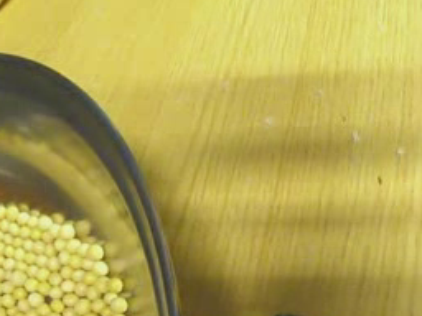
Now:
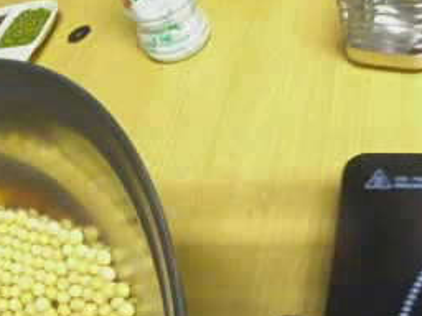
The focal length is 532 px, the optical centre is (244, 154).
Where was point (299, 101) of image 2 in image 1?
out of view
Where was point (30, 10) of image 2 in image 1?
out of view
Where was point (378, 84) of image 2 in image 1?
out of view
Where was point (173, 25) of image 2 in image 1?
out of view
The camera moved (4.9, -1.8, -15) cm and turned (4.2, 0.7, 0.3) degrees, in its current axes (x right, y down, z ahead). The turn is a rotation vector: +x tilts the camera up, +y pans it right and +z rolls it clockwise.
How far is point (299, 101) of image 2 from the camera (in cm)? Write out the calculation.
Match in image 1: out of view, so can't triangulate
Estimated depth ≈ 41.2 cm
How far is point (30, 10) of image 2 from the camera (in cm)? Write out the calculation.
Match in image 1: out of view, so can't triangulate
Estimated depth ≈ 58.8 cm
